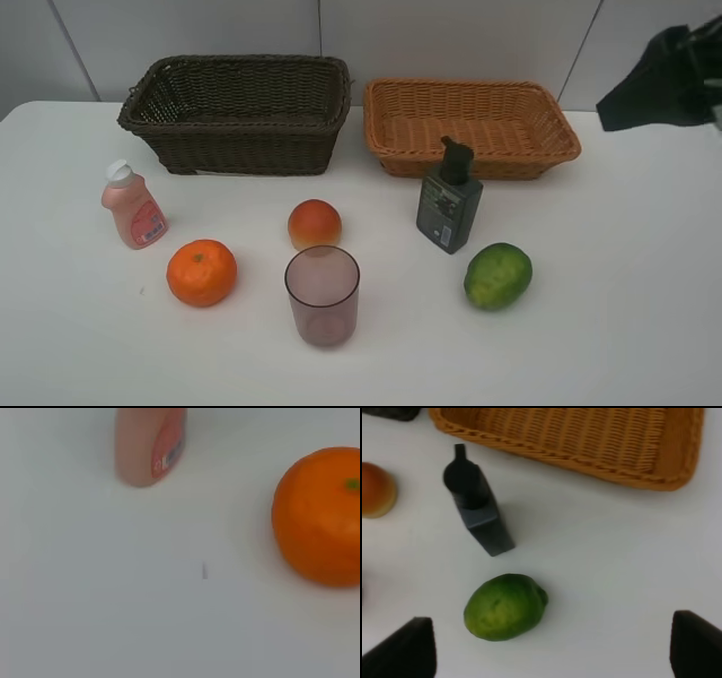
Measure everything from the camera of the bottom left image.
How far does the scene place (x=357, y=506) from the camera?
0.385 meters

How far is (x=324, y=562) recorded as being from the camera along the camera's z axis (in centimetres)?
39.1

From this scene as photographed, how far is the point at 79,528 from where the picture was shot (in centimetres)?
43.5

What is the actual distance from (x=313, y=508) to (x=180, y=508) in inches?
3.43

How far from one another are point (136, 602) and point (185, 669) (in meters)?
0.045

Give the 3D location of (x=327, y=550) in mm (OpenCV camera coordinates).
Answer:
(73, 4, 387)

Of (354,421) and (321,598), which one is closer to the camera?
(321,598)

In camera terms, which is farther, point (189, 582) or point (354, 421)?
point (354, 421)

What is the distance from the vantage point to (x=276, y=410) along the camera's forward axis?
48.6 centimetres

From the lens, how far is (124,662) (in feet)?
1.291

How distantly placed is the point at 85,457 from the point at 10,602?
0.103 meters

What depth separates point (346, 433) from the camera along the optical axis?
478 millimetres

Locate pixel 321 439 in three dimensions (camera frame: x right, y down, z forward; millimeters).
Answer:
(88, -64, 475)

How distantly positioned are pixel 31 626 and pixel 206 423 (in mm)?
168

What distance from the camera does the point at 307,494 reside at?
392 mm

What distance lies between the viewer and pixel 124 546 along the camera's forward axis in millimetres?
430

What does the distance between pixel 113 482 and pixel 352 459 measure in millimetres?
139

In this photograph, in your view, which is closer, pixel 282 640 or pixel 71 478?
pixel 282 640

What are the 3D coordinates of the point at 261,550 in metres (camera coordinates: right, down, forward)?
(0.045, 0.004, 0.431)

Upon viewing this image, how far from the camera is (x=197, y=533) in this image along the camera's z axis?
0.436 metres
